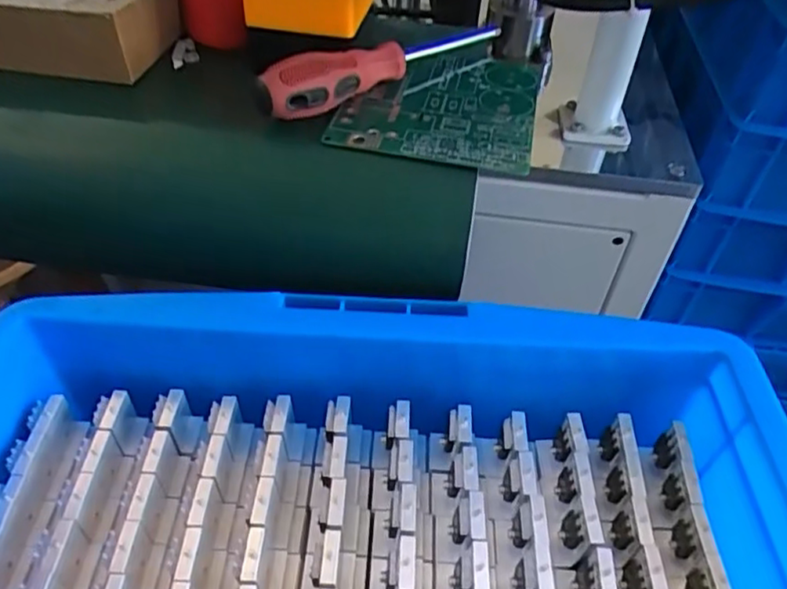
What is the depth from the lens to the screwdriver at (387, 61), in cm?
42.3
